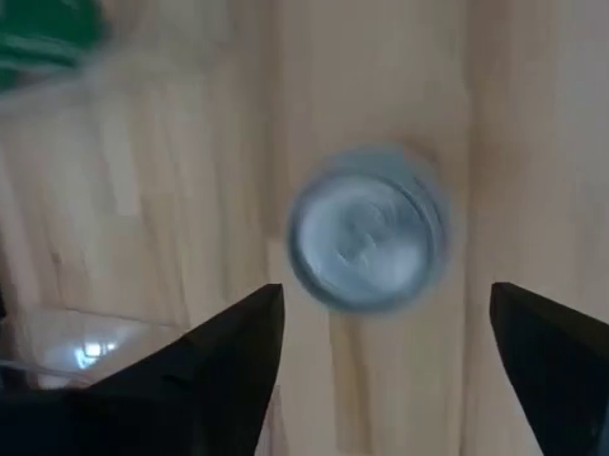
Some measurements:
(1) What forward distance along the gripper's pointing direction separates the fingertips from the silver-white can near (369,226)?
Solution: 3.9 cm.
